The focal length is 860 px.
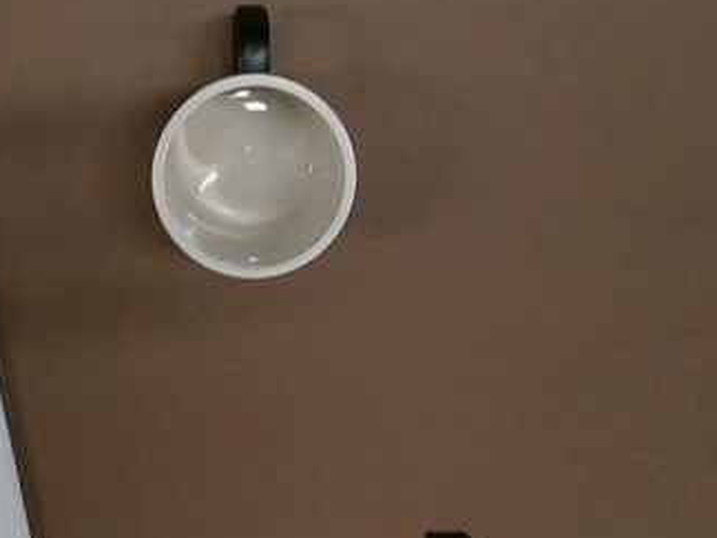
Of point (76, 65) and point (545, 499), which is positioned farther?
point (545, 499)

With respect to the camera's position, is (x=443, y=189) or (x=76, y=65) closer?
(x=76, y=65)

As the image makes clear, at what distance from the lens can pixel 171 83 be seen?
0.456 meters

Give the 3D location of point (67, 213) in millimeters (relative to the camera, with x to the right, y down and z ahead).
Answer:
(-164, -31, 466)

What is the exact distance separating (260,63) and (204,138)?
0.069m

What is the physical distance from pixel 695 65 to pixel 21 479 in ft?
1.515

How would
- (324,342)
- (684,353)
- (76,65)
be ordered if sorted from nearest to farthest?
1. (76,65)
2. (324,342)
3. (684,353)

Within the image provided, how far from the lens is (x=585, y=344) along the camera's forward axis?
0.543 meters

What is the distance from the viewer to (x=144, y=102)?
45.6 centimetres

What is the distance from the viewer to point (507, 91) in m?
0.490

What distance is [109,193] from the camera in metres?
0.467

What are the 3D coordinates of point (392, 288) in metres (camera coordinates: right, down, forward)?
(0.018, 0.011, 0.512)

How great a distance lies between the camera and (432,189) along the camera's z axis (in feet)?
1.637

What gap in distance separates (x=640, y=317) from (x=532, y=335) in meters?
0.066

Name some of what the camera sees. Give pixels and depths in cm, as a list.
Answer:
- mug (255, 178): 47.6 cm

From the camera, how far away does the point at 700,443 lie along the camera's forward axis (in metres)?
0.577

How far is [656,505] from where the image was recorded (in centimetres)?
58.5

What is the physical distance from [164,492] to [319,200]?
215 millimetres
